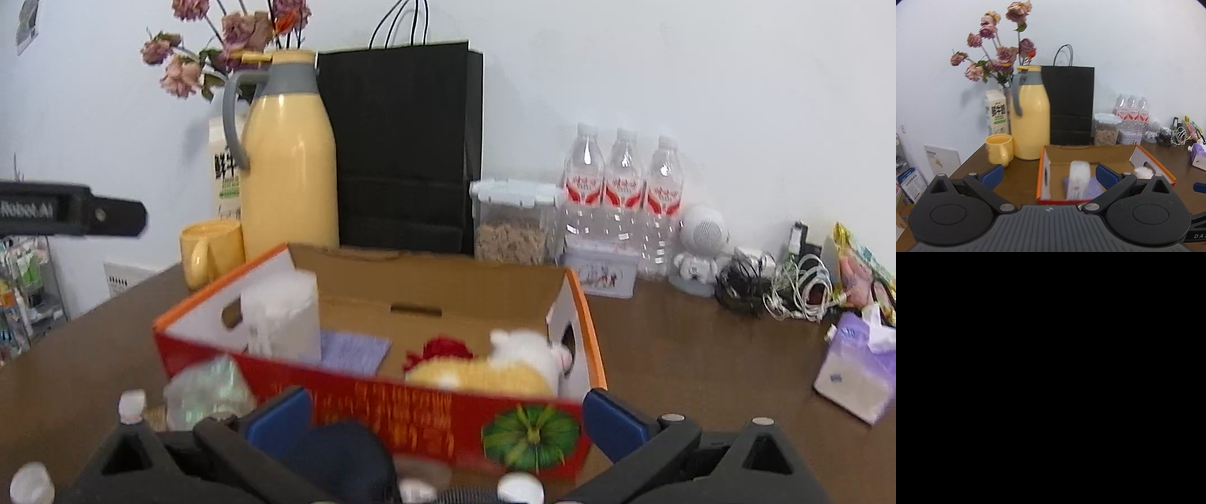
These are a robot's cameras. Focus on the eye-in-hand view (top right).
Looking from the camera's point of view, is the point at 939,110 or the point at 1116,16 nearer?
the point at 1116,16

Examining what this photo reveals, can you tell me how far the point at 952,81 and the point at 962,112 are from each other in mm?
205

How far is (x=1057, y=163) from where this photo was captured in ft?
1.514

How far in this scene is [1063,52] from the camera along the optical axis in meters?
0.601

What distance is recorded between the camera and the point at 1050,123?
0.600 meters

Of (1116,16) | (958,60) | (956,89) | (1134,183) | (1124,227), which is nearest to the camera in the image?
(1124,227)

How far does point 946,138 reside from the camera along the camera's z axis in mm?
816

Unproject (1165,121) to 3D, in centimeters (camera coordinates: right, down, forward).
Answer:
(67.2, -4.9, 64.5)

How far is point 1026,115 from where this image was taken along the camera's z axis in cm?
44.3

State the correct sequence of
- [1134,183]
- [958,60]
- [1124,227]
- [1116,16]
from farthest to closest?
[1116,16] → [958,60] → [1134,183] → [1124,227]

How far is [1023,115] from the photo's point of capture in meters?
0.441

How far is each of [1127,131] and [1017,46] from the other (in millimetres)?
661

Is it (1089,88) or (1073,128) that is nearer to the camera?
(1089,88)

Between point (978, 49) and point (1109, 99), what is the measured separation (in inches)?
28.80

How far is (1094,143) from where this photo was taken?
1.962 ft

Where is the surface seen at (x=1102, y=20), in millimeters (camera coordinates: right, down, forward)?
(254, -535, 526)

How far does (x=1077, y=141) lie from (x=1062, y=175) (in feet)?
0.752

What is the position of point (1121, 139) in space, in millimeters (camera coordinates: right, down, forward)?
(313, 42, 584)

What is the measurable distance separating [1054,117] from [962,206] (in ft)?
1.805

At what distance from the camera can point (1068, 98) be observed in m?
0.561

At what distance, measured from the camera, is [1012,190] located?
1.117 ft

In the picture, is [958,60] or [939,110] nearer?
[958,60]

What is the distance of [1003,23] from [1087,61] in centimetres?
47.0
